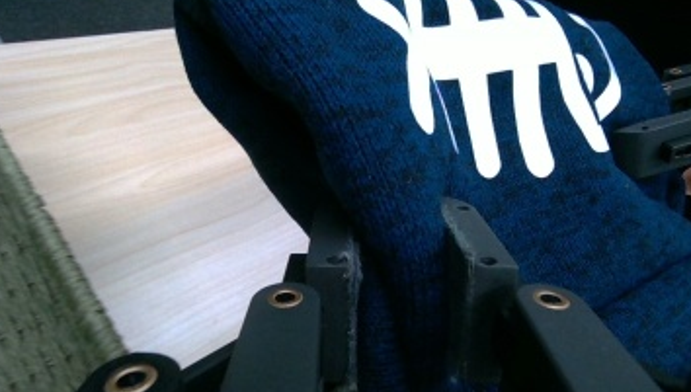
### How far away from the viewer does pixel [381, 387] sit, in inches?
Roughly 3.4 inches.

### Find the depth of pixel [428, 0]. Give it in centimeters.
Roughly 11.6 centimeters.

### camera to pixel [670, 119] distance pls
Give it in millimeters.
Roughly 174 millimeters.

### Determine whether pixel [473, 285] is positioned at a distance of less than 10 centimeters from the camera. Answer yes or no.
Yes.

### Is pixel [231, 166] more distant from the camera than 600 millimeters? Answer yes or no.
No.

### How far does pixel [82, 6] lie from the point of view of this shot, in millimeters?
Roughly 1477 millimeters.

